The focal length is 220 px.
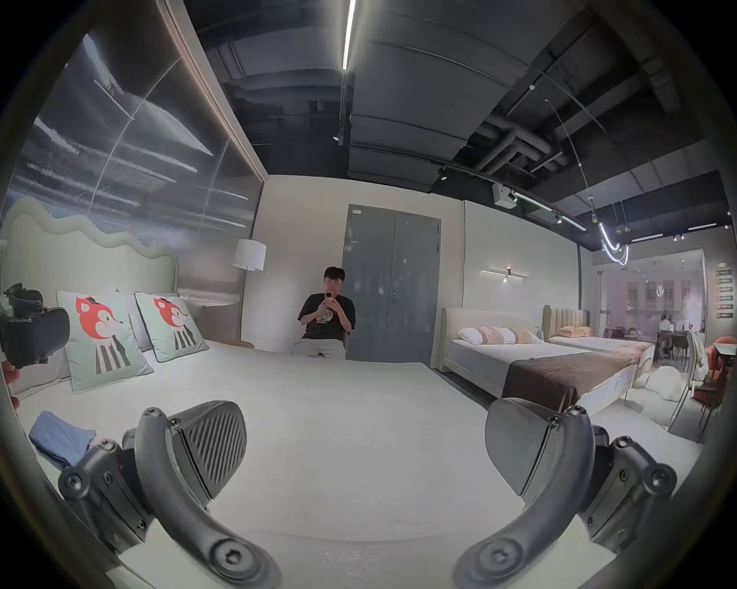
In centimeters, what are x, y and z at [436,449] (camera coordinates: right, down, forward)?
(19.0, 43.2, 49.7)

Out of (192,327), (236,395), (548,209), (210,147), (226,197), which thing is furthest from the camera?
(548,209)

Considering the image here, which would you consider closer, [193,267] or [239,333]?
[193,267]

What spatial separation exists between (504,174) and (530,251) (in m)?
1.61

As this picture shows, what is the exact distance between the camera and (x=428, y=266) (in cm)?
319.7

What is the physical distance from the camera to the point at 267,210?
2.92 metres

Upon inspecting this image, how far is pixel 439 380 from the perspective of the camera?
3.672ft

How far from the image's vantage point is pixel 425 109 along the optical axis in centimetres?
156.9

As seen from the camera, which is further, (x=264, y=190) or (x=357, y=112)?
(x=264, y=190)

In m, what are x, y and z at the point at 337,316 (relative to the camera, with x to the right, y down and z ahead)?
(-0.283, 0.187, 1.953)

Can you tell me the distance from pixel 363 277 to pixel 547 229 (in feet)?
13.74

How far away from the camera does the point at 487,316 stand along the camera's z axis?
3.08 m

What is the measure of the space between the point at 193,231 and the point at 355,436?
2.10 m

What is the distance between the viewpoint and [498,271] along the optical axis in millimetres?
3312

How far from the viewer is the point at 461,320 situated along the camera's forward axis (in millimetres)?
3005

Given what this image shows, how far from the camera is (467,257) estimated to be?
3272 mm

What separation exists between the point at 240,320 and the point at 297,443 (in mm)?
2824

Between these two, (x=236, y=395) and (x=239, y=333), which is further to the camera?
(x=239, y=333)

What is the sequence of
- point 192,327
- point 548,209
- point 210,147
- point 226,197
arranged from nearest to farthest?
point 192,327 → point 210,147 → point 226,197 → point 548,209

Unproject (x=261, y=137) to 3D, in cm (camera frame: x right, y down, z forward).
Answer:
(-195.0, -287.2, 297.5)

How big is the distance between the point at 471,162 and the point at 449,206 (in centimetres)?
108.6

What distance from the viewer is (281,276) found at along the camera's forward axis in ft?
9.52

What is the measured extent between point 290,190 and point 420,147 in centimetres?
198.9
